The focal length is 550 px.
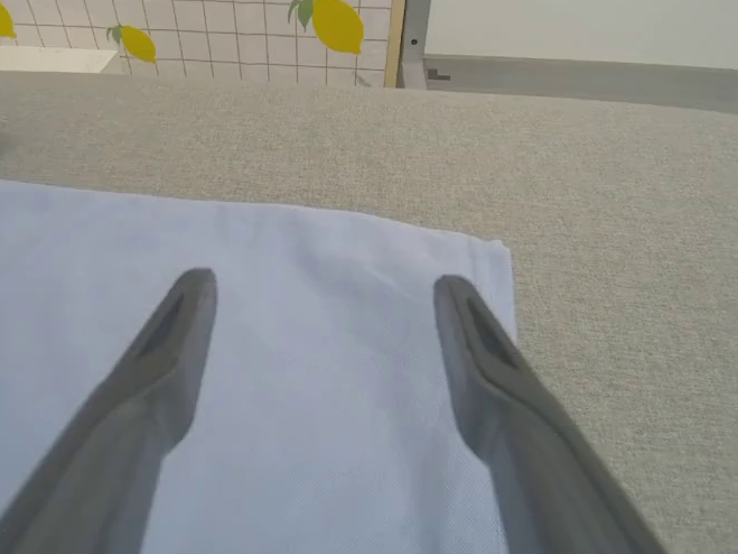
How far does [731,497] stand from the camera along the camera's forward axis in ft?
0.715

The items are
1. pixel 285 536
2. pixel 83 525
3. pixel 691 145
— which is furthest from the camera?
pixel 691 145

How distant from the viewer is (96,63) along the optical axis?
33.01 inches

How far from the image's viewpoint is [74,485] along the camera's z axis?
0.062m

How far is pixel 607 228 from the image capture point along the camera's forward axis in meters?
0.307

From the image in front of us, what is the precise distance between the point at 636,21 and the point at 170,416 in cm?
115.6

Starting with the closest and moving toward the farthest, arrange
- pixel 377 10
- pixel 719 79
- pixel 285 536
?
pixel 285 536
pixel 377 10
pixel 719 79

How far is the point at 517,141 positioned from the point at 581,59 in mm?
823

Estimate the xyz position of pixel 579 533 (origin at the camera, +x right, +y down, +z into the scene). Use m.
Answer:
(0.023, 0.029, 0.067)

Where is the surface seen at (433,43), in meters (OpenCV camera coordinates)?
(0.124, -0.438, 1.032)

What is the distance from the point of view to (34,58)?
32.49 inches

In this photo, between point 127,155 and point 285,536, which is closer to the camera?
point 285,536

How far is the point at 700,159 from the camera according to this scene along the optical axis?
0.367 metres

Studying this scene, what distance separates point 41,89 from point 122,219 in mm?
187

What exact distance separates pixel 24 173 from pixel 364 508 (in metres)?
0.264

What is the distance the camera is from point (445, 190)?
1.049 feet

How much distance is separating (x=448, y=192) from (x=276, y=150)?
107 mm

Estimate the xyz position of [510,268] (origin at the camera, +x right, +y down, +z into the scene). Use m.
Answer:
(0.066, -0.004, 0.272)

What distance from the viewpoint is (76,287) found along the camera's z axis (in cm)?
24.6

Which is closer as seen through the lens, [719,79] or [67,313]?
[67,313]

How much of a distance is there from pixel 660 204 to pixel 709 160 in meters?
0.071

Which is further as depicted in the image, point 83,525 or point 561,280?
point 561,280

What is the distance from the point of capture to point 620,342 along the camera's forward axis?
25.7 centimetres
